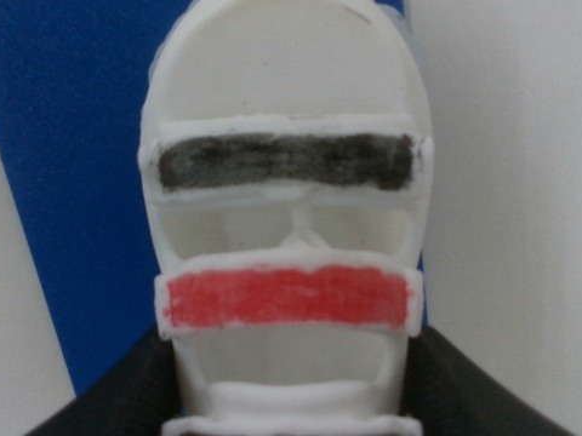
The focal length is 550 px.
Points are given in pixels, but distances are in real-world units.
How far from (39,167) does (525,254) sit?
0.125 metres

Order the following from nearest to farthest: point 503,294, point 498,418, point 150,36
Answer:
point 498,418 → point 150,36 → point 503,294

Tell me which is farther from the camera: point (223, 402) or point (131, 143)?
point (131, 143)

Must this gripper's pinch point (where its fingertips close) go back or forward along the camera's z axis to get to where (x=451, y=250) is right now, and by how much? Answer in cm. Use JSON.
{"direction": "forward", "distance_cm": 2.6}

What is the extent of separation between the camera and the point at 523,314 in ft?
0.496

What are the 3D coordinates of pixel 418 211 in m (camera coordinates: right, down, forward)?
(0.031, -0.002, 0.138)

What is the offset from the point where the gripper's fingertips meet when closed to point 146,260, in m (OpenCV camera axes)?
(-0.036, -0.022, 0.019)

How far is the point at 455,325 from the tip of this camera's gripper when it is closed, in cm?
5.5

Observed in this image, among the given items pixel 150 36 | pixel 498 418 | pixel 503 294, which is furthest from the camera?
pixel 503 294

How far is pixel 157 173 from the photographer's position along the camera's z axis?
0.296ft

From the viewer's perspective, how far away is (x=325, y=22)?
0.307 ft

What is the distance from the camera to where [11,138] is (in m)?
0.128

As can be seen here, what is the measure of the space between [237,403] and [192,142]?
0.145 ft

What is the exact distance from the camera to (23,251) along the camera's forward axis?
0.136 m

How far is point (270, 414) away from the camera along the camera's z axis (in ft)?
0.294

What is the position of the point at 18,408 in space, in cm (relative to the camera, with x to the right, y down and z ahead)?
(-7.6, 5.3, 14.8)

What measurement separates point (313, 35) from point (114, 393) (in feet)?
0.219

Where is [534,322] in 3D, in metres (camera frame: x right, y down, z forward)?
(0.065, 0.028, 0.152)

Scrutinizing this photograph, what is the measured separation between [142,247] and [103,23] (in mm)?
54

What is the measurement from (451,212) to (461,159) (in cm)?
1.4

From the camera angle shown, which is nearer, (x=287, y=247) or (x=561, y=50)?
(x=287, y=247)

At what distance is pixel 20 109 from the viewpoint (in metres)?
0.126

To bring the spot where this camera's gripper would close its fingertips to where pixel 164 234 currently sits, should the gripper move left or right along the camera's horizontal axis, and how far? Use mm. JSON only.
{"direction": "left", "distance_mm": 21}

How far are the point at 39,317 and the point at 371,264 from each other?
9.6cm

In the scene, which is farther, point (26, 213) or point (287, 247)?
point (26, 213)

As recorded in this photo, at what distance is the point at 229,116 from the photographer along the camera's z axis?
90 millimetres

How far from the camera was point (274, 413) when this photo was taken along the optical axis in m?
0.090
